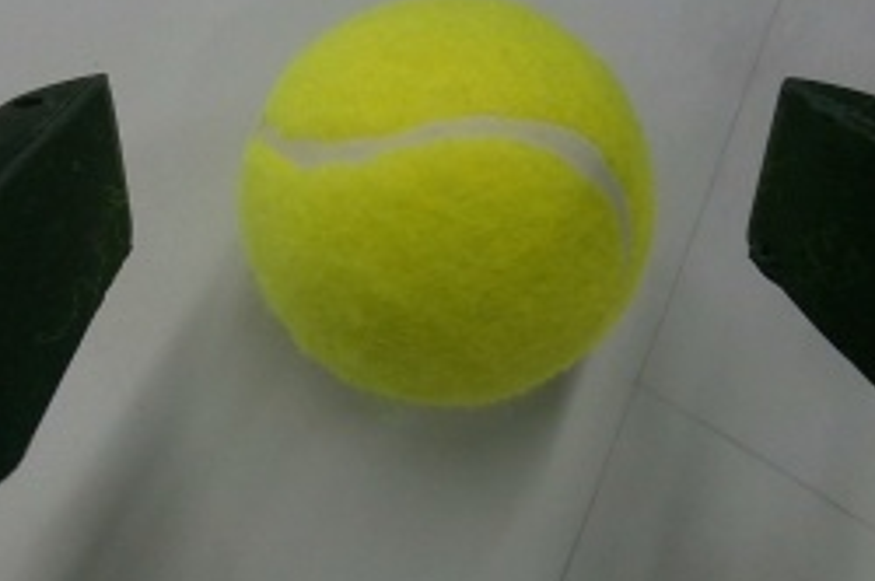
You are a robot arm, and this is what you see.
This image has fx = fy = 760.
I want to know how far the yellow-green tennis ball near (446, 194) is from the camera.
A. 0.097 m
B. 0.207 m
A
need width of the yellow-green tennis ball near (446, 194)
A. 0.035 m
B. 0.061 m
B
